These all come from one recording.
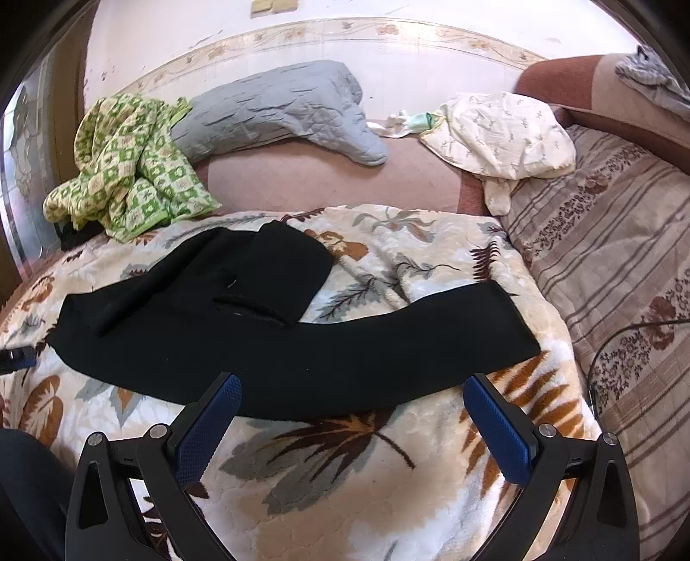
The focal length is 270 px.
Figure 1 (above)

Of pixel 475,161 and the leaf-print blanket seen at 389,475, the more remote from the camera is pixel 475,161.
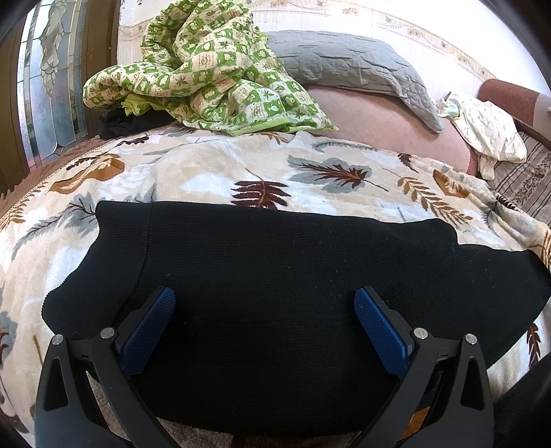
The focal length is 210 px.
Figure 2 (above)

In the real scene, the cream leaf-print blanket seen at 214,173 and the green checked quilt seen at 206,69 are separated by 0.292 m, point to point.
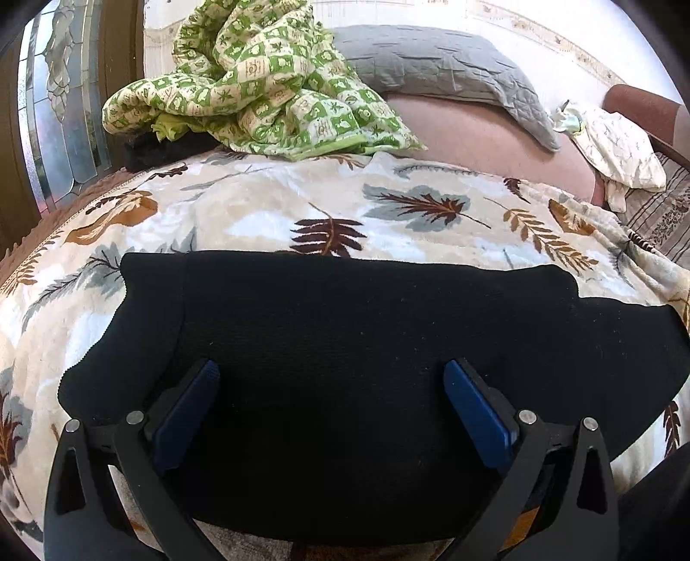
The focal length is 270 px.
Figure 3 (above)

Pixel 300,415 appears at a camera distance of 0.095 m.
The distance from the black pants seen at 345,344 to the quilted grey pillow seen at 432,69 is 0.582 m.
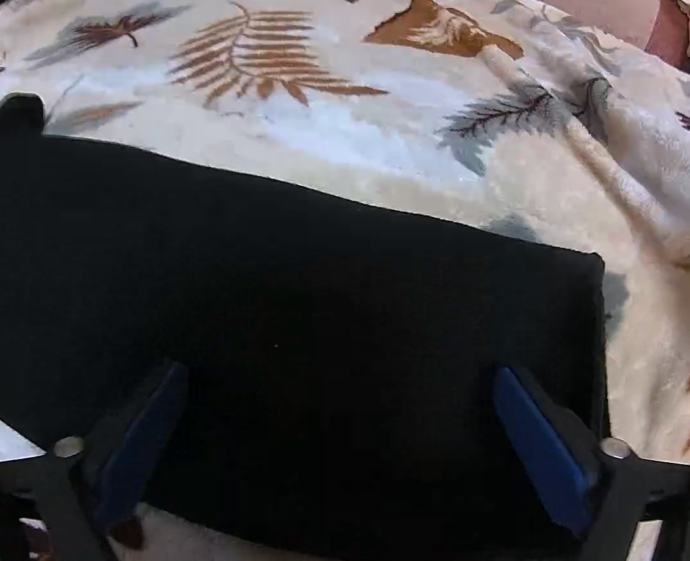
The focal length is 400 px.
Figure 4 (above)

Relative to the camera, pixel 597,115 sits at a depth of 0.198 m.
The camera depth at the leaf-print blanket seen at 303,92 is 0.212 m.
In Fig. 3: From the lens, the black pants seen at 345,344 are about 0.115 m away.
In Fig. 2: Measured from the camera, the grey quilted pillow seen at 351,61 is 0.405 m away.
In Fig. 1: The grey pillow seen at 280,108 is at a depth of 0.446 m.
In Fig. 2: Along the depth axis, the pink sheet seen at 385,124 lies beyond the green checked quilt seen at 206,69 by 0.164 m.
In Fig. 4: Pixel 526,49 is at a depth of 0.274 m.
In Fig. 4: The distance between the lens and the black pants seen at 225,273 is 0.126 m.
